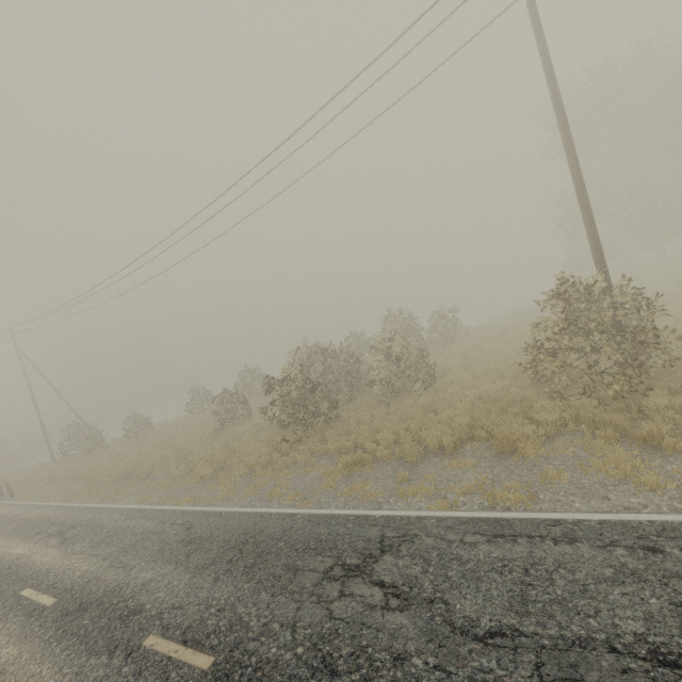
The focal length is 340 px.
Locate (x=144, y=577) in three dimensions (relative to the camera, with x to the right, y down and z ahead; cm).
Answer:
(-453, 544, 786)

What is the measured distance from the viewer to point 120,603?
23.5 feet

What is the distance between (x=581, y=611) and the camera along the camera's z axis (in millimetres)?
4141

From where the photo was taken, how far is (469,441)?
972 cm

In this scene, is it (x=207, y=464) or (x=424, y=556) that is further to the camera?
(x=207, y=464)

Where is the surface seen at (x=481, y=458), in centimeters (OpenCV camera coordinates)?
(354, 297, 861)

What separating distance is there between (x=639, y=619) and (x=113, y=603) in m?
9.22

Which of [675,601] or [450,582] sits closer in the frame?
[675,601]

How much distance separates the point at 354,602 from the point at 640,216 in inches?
1245

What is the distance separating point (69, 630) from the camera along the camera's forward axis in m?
6.86

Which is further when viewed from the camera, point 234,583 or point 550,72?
point 550,72

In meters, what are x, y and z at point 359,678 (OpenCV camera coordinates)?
(0.23, 4.15, 4.19)

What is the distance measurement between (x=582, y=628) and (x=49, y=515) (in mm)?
19668

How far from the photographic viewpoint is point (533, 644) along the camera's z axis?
3.95m

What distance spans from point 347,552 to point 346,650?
1931mm

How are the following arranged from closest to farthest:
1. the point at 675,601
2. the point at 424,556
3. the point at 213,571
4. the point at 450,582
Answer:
the point at 675,601 → the point at 450,582 → the point at 424,556 → the point at 213,571

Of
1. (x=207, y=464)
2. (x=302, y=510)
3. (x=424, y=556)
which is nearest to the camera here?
(x=424, y=556)

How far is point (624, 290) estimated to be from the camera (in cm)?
877

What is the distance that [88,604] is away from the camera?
24.6 feet

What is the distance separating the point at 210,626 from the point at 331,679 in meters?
2.64

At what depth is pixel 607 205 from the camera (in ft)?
87.6

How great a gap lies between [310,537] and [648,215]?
30.9m

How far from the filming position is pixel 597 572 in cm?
457
